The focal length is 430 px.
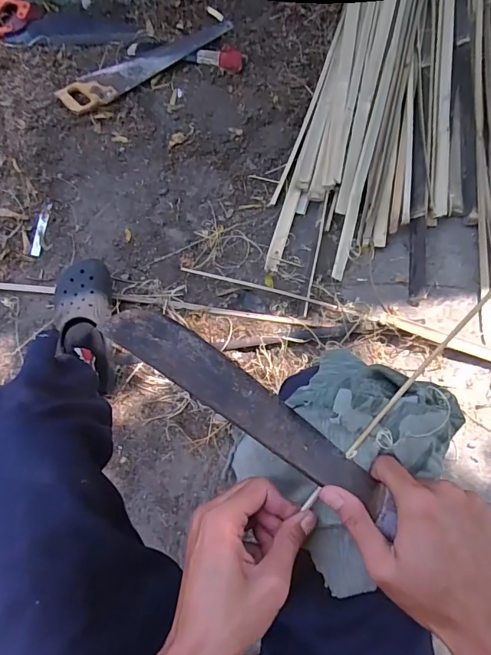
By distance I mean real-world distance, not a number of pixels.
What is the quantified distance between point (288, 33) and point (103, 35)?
544mm

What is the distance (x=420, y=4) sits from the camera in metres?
1.20

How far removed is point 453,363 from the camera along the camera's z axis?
0.90 meters

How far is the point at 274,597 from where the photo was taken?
0.981 feet

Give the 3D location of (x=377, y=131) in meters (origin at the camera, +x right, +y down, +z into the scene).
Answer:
(0.334, -0.494, 1.083)

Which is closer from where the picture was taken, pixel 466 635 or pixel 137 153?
pixel 466 635

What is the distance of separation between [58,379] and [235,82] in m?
1.03

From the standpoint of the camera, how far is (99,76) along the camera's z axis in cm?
120.9

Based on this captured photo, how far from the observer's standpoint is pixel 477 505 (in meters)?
0.32

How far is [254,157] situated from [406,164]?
0.38m

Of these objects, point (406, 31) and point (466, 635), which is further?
point (406, 31)

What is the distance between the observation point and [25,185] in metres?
1.10

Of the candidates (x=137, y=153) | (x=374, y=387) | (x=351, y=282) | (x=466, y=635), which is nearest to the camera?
(x=466, y=635)

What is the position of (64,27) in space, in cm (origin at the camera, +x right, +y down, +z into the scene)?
(-54.6, -90.5, 129.4)

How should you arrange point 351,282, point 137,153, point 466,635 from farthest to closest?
point 137,153, point 351,282, point 466,635

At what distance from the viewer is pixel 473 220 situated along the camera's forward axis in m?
1.01

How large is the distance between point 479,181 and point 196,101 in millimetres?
776

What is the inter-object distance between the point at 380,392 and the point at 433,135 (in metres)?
0.96

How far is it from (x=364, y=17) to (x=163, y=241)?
33.10 inches

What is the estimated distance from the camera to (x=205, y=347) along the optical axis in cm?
36.6

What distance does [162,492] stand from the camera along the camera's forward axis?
2.732ft

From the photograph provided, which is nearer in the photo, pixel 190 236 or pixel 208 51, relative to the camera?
pixel 190 236

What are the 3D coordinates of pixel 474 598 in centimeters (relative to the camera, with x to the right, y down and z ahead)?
(15.2, 18.0, 28.5)
